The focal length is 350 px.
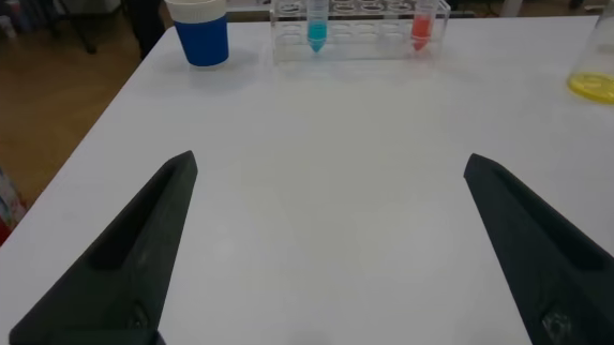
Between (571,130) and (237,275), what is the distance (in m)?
0.383

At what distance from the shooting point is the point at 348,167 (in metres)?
0.336

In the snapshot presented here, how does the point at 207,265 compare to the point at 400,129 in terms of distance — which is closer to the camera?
the point at 207,265

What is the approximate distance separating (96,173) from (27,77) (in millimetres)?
2311

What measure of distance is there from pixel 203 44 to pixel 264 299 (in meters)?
0.352

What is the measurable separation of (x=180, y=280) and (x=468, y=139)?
309 mm

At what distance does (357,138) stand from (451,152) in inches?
3.78

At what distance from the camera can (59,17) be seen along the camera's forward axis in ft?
8.759

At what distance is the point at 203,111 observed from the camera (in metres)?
0.409

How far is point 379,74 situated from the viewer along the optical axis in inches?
18.65

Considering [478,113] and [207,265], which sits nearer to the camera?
[207,265]

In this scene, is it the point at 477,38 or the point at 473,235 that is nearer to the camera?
the point at 473,235

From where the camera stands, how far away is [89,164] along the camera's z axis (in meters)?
0.342

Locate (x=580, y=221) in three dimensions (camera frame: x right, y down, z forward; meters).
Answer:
(0.228, 0.041, 0.287)

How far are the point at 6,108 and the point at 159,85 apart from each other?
1.923 m

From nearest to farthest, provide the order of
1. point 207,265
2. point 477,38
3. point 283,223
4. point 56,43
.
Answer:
point 207,265 < point 283,223 < point 477,38 < point 56,43

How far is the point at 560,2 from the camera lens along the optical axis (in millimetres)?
2852

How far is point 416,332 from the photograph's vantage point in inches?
8.70

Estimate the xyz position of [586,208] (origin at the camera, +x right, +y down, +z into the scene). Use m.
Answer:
(0.240, 0.031, 0.296)

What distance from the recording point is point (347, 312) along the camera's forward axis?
0.231m

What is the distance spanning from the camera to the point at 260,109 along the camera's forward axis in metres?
0.412

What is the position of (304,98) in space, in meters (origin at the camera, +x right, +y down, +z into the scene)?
(-0.003, -0.092, 0.430)

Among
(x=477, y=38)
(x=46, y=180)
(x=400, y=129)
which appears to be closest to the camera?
(x=400, y=129)
